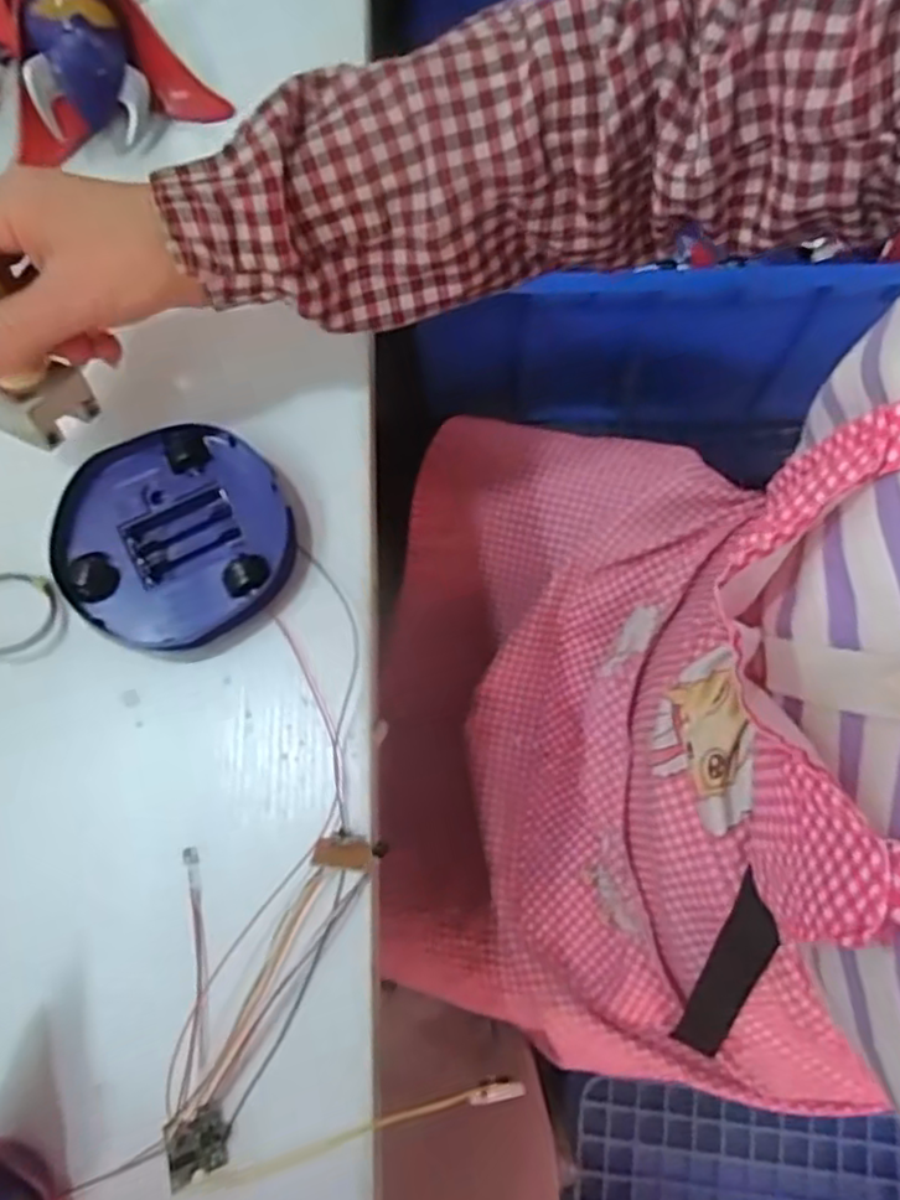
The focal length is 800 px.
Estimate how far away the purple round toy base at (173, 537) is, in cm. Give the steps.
Edges: (50, 540), (297, 540)
Physical size ~ 12.1 cm
Apparent size = 297 - 50 = 247 px
Depth = focal length * physical size / apparent size = 800 * 12.1 / 247 = 39.2 cm
